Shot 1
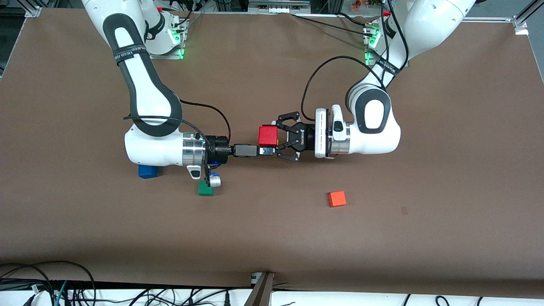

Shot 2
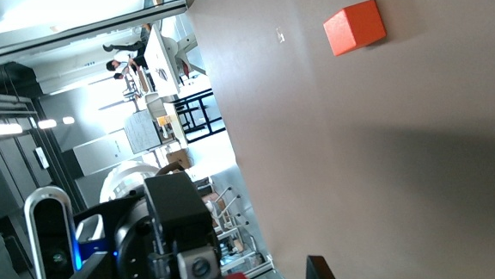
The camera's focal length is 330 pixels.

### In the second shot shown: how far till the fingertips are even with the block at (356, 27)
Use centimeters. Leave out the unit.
26.2

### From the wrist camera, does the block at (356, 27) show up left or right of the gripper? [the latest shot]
right

